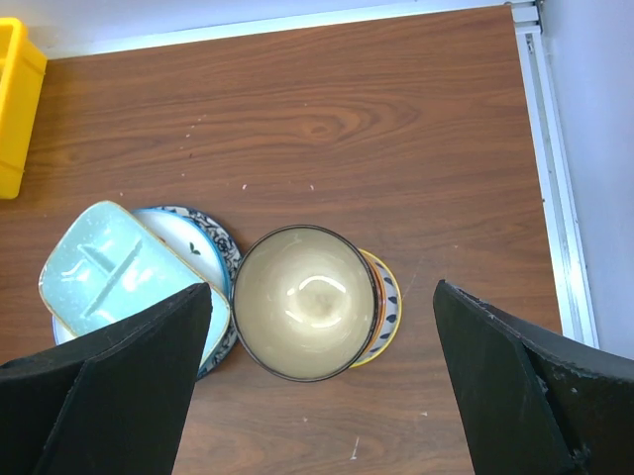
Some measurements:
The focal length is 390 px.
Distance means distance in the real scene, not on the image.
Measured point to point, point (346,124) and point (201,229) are 0.220 m apart.
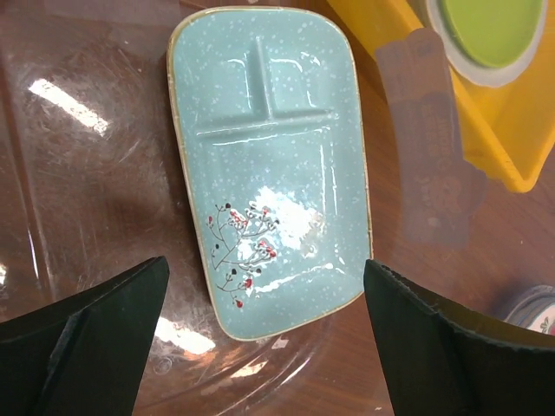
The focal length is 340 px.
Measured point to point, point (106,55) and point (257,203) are 0.132 m apart.
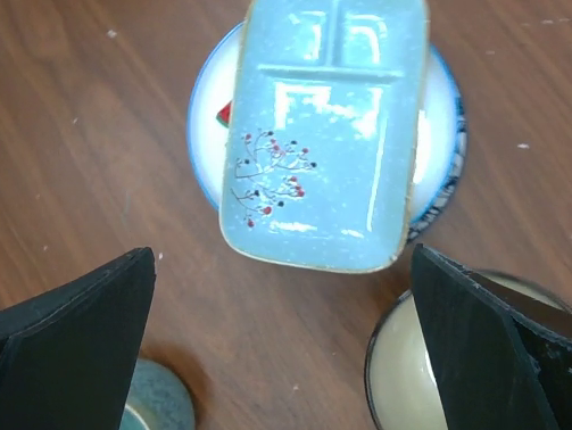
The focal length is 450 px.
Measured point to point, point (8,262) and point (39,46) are 0.207 m apart.
